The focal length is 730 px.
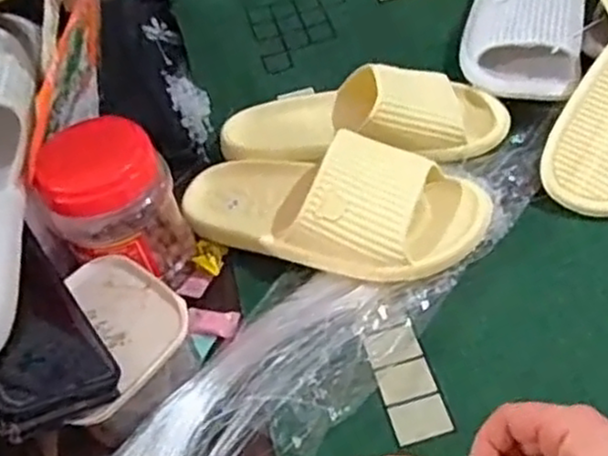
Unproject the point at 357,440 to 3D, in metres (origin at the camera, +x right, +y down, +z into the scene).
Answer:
(0.036, 0.143, 0.495)

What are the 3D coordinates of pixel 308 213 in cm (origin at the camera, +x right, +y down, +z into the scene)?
(0.3, -1.1, 55.7)

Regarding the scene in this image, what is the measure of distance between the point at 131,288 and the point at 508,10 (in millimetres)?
443

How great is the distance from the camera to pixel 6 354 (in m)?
0.464

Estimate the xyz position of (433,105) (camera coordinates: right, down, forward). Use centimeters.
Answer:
(11.5, -11.0, 64.4)

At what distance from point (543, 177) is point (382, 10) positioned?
32.8 cm

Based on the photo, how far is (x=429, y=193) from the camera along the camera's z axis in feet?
1.949

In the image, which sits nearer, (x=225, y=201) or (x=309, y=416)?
(x=309, y=416)

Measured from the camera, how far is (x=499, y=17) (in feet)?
2.299

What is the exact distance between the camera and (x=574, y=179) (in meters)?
0.596

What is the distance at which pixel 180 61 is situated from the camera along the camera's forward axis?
0.771 m

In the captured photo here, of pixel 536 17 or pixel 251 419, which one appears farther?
pixel 536 17

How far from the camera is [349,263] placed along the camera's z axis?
56.4 cm

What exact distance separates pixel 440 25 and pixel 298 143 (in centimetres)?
26.7

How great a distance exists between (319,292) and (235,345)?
0.075 meters

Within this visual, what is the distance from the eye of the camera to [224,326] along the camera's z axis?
0.583 meters

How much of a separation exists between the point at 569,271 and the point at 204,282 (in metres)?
0.295

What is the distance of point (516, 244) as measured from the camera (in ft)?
1.936

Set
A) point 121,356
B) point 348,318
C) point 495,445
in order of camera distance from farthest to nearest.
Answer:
1. point 348,318
2. point 121,356
3. point 495,445

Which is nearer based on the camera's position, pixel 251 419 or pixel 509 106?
pixel 251 419

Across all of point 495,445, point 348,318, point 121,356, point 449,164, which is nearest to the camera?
point 495,445

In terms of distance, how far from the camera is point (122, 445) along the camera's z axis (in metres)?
0.514

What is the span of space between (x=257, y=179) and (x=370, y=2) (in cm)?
31.7
